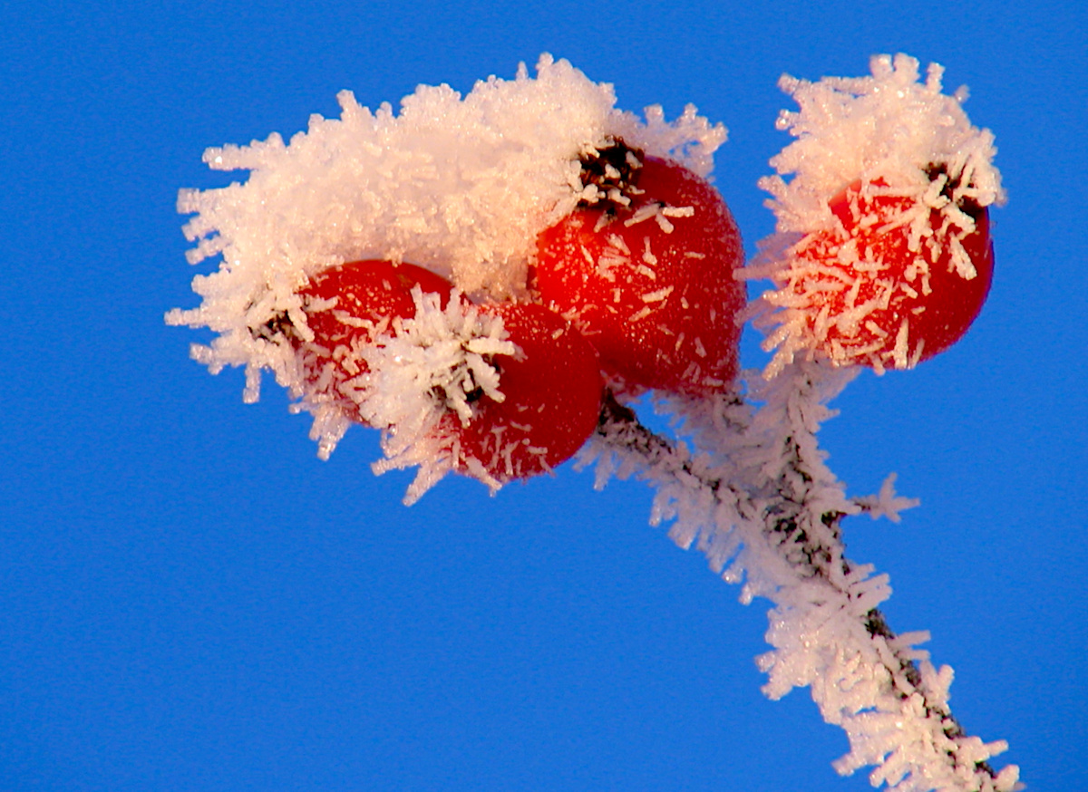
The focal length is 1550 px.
Hey, how wide's the ripe red rose hip @ <647, 273> (cm)?
Answer: approximately 0.9 centimetres
Estimate the actual length of the berry cluster @ <578, 258>. In cm, please.
Answer: approximately 3.9 centimetres
Say how far the dark calyx on berry @ <611, 174> is from the berry cluster @ <578, 258>. In cm, please.
Answer: approximately 0.4 centimetres
How far back from the lens is the ripe red rose hip @ <647, 273> (cm)?
Answer: approximately 7.2 centimetres
